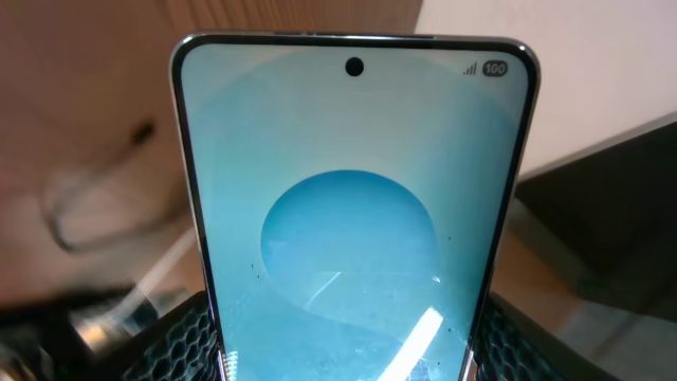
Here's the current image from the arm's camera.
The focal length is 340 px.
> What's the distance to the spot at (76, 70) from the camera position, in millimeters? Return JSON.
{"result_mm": 244}
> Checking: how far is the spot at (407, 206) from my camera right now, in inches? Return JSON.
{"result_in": 3}
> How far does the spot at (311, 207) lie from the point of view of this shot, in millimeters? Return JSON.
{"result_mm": 77}
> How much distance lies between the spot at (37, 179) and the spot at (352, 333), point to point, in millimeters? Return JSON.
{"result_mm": 343}
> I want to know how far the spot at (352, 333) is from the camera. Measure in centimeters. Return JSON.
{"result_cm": 9}
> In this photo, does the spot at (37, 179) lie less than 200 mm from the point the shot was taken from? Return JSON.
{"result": false}
